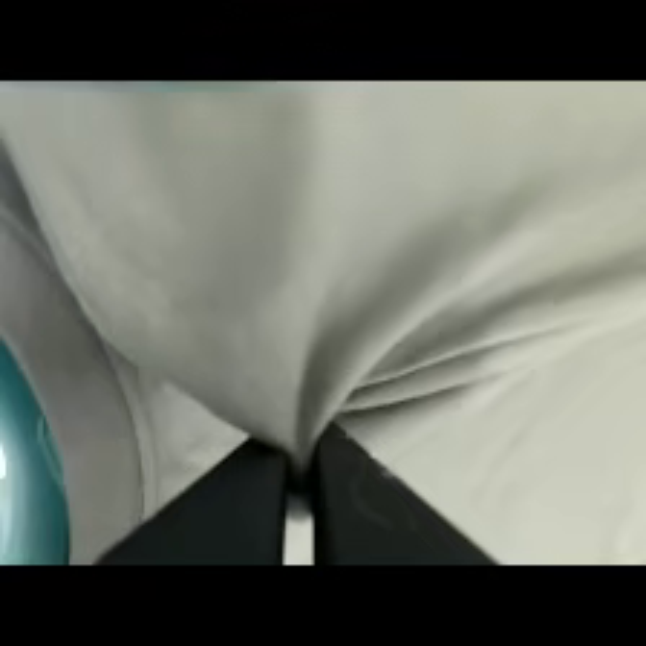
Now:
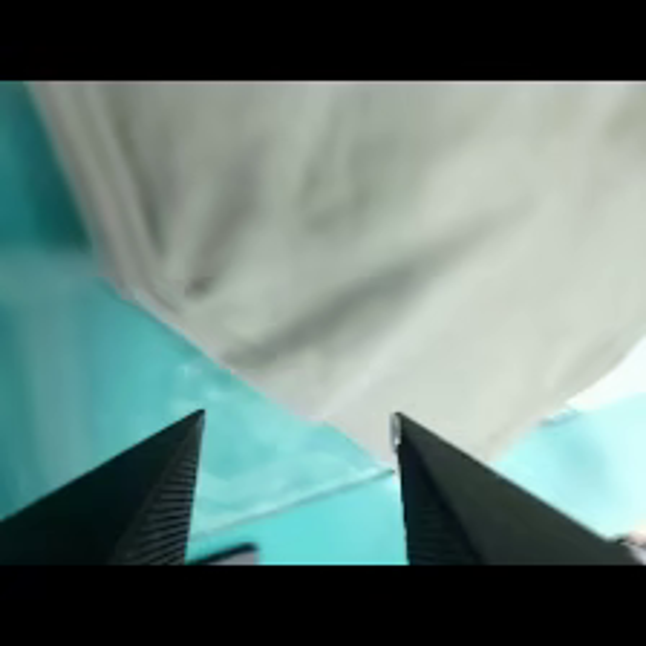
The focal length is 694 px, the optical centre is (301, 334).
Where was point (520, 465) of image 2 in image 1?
out of view
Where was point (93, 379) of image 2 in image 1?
out of view
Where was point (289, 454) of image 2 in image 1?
out of view
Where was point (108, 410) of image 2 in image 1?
out of view
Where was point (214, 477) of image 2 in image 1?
out of view
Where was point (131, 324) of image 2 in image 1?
out of view
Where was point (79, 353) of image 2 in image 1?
out of view
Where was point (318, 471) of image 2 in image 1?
out of view
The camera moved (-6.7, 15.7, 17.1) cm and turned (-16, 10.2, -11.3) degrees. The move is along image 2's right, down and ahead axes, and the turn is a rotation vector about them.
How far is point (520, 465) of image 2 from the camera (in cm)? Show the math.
Match in image 1: out of view, so can't triangulate
Estimated depth ≈ 38.1 cm
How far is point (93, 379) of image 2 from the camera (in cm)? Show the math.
Match in image 1: out of view, so can't triangulate
Estimated depth ≈ 22.5 cm
